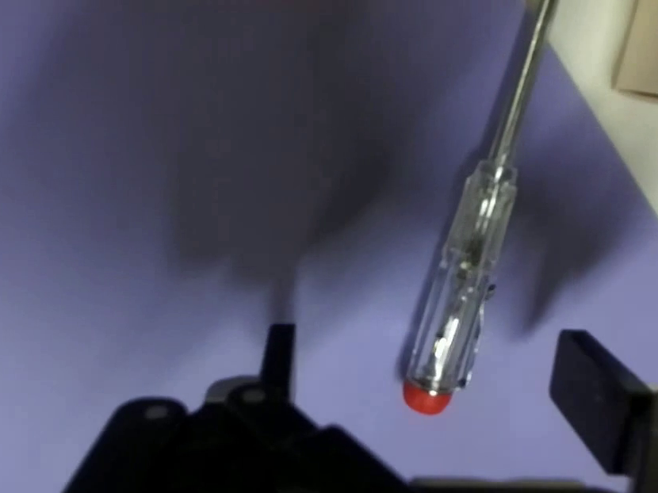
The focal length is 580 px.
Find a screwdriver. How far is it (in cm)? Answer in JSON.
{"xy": [462, 286], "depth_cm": 16.9}
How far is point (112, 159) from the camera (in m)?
0.154
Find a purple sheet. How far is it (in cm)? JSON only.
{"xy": [127, 179], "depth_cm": 15.6}
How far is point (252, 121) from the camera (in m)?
0.153
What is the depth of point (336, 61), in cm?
14.9
